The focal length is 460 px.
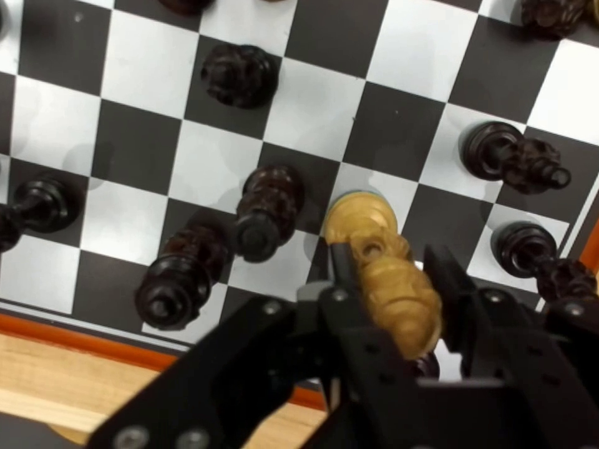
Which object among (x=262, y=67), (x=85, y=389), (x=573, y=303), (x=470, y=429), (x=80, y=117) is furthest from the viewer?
(x=85, y=389)

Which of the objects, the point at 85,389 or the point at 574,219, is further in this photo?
the point at 85,389

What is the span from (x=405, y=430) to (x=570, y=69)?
0.198m

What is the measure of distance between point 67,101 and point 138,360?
0.144 metres

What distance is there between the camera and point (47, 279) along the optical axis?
247 mm

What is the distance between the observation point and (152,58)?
0.212 m

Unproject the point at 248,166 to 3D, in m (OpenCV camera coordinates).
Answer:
(-0.025, -0.029, 0.225)

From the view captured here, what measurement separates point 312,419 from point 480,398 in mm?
217

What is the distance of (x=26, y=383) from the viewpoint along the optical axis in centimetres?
29.0

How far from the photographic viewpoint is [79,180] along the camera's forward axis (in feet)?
0.756

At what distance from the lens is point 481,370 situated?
0.367 feet

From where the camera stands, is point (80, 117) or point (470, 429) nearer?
point (470, 429)

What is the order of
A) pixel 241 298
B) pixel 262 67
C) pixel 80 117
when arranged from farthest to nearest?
pixel 241 298 → pixel 80 117 → pixel 262 67

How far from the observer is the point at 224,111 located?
0.713ft

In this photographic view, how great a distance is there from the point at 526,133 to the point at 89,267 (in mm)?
230

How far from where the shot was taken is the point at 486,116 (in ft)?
0.697

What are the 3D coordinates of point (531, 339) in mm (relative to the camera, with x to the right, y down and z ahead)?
(51, 25, 99)

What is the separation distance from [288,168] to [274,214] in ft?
0.190

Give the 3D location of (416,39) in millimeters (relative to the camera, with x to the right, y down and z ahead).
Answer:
(52, -83, 204)

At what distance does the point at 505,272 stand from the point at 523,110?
0.081 meters

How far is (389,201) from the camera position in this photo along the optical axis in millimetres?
227

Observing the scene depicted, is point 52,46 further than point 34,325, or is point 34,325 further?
point 34,325

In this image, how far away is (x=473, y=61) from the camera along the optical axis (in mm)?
206
